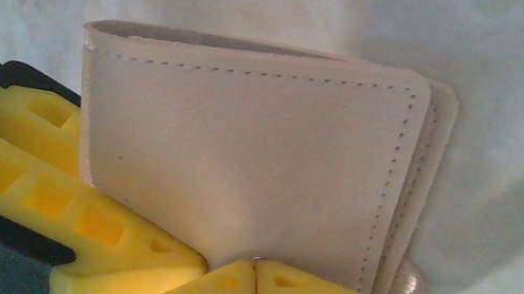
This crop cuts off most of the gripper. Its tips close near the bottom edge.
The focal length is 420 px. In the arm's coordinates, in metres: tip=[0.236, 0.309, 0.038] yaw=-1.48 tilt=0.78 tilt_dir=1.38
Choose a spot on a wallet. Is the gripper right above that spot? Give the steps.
Wallet: pixel (294, 157)
Spot straight below the gripper: (324, 234)
Error right in the picture: about 0.006 m (measured parallel to the ground, though from here the point appears left of the landing spot)
Error up in the picture: about 0.031 m
Picture right, in the arm's axes = (cos(yaw), sin(yaw)) = (cos(-1.48), sin(-1.48)) = (0.091, -0.996)
Picture up, in the arm's axes = (-sin(yaw), cos(yaw)) = (0.996, 0.091)
Move = error right * picture right + error up * picture up = 0.006 * (0.091, -0.996) + 0.031 * (0.996, 0.091) = (0.031, -0.003) m
Target = tip + move = (0.236, 0.309) + (0.031, -0.003) = (0.267, 0.306) m
Length of the move = sqrt(0.031^2 + (-0.003)^2) = 0.031 m
Lined up (within 0.02 m)? 0.031 >= 0.02, so no
